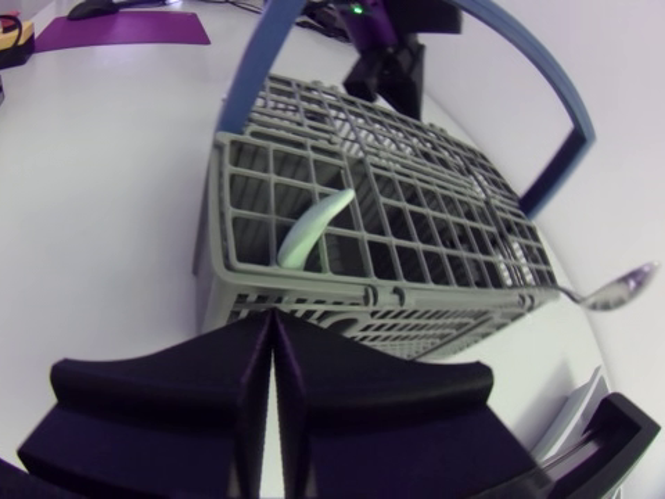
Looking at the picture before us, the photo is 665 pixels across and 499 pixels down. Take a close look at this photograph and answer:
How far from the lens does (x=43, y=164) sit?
7.26 inches

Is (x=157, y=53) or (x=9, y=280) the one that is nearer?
(x=9, y=280)

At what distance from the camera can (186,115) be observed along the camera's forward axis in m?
0.299

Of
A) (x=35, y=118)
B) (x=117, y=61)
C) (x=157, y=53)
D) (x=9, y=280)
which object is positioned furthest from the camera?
(x=157, y=53)

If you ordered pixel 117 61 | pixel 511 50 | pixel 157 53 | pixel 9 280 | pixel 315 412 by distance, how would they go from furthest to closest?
pixel 511 50 → pixel 157 53 → pixel 117 61 → pixel 9 280 → pixel 315 412

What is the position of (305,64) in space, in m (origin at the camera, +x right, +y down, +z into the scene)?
(-0.039, -0.352, 0.527)

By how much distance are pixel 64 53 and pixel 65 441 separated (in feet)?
1.846

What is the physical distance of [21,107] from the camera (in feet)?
0.651

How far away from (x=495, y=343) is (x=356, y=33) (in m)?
0.327

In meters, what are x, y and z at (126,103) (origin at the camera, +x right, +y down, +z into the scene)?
(-0.227, -0.167, 0.272)

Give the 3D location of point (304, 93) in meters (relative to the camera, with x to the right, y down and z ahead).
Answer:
(-0.014, -0.090, 0.166)

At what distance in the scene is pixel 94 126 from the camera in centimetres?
23.3

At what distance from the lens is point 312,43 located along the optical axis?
2.121 feet

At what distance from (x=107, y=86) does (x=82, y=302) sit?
29.2 centimetres

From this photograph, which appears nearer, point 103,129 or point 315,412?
point 315,412

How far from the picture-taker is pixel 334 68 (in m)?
0.578

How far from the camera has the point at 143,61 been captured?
33.5 cm

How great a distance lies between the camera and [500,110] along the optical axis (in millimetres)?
587

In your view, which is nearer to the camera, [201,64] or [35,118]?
[35,118]

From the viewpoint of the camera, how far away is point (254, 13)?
0.685 m

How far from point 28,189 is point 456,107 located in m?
0.821

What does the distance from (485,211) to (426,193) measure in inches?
1.95

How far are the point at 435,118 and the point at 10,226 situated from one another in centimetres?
73.8
